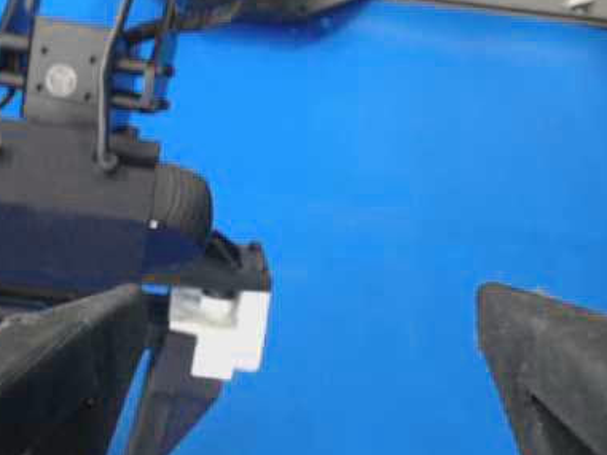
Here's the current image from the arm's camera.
1. Could you check which is nearer to the camera, the surface at (236, 261) or the surface at (115, 291)?
The surface at (115, 291).
2. Could you check which is nearer to the camera, the surface at (370, 393) or the surface at (227, 218)?
The surface at (370, 393).
3. Could you check which is nearer to the camera, the surface at (26, 325) or the surface at (443, 344)?
The surface at (26, 325).
4. Camera distance of the surface at (397, 183)?
61.5 cm.
5. How far is the surface at (227, 218) to the surface at (370, 393)?
13.7 cm.
